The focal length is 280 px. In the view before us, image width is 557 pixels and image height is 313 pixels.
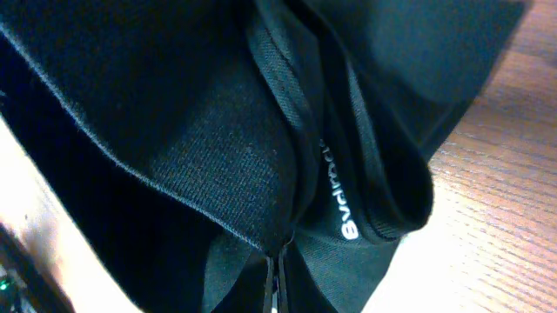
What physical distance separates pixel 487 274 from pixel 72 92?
17.5 cm

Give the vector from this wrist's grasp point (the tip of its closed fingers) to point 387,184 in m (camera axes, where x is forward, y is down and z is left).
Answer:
(0.007, -0.024, -0.041)

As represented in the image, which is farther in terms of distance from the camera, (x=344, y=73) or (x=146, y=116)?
(x=344, y=73)

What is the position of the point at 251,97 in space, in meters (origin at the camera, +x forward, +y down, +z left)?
(0.092, -0.019, 0.008)

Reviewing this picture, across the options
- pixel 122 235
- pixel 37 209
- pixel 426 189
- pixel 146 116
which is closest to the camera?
pixel 146 116

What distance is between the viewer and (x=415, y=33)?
0.128 meters

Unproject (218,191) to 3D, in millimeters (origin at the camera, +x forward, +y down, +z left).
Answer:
(82, 11, 17)

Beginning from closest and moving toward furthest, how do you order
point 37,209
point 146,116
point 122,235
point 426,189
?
point 146,116
point 426,189
point 122,235
point 37,209

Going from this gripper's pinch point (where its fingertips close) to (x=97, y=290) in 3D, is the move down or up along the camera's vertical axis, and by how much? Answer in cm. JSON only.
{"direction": "down", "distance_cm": 12.4}

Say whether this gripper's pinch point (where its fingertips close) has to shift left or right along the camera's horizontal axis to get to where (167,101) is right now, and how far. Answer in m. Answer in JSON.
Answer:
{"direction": "left", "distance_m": 0.032}

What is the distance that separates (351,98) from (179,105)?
61 millimetres

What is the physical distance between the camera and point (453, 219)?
134 mm

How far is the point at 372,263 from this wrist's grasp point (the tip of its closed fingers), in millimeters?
80

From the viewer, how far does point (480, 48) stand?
0.394 ft

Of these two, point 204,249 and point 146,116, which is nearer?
point 146,116

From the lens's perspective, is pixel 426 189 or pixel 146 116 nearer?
pixel 146 116

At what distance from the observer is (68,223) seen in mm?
342

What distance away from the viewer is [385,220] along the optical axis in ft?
0.326

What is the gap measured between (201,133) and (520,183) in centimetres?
13.4

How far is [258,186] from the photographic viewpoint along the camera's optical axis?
0.278ft

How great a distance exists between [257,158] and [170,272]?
81 millimetres

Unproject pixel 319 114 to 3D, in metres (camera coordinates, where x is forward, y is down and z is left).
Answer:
(0.105, -0.015, -0.016)

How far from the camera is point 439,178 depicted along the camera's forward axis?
0.135m

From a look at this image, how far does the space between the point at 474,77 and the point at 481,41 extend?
1.5 cm

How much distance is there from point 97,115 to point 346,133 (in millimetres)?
80

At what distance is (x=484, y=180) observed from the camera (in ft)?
0.415

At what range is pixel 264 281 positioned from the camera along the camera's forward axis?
0.214 ft
